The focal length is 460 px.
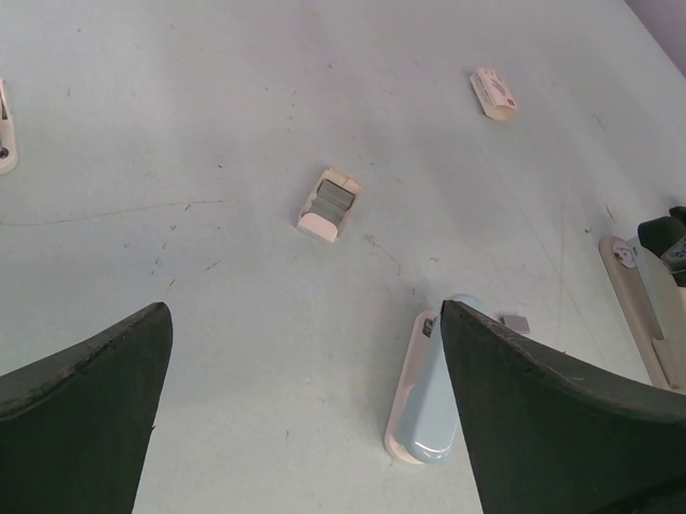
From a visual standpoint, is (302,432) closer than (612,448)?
No

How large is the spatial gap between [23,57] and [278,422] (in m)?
0.321

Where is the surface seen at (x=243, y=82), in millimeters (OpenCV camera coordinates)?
(-85, -149, 389)

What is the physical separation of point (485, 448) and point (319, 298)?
212 mm

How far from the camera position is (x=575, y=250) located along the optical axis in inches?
17.31

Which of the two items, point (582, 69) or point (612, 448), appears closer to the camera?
point (612, 448)

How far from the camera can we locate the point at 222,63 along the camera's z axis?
39.0 cm

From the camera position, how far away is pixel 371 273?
1.133ft

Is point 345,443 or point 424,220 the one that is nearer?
point 345,443

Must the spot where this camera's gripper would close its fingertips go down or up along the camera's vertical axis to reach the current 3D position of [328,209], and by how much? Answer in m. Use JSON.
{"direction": "up", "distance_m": 0.055}

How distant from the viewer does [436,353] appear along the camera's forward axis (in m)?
0.282

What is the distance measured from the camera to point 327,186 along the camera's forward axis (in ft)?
1.187

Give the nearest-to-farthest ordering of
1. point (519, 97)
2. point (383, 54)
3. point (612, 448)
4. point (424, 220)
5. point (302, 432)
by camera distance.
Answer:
point (612, 448) < point (302, 432) < point (424, 220) < point (383, 54) < point (519, 97)

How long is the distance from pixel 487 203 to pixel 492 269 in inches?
2.68

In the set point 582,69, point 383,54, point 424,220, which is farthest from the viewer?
point 582,69

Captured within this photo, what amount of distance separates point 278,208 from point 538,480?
0.913 feet

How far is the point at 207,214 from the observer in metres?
0.318

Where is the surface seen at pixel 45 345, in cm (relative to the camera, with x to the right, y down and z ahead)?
(-16.6, 4.9, 24.5)

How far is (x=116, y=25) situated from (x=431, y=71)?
306 millimetres

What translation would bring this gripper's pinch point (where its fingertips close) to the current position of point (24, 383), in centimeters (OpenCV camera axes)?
(-4.6, 0.5, -7.0)

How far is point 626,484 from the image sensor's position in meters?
0.066

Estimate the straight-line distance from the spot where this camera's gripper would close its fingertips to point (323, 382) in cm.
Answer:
15.8

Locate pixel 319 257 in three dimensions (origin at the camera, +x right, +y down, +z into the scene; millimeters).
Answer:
(-18, 0, 336)

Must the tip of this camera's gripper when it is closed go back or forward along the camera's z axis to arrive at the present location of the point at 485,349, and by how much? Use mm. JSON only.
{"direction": "back", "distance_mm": 34}

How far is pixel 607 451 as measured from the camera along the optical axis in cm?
6.9

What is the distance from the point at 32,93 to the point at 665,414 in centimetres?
38.8

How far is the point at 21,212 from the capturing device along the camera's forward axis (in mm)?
272
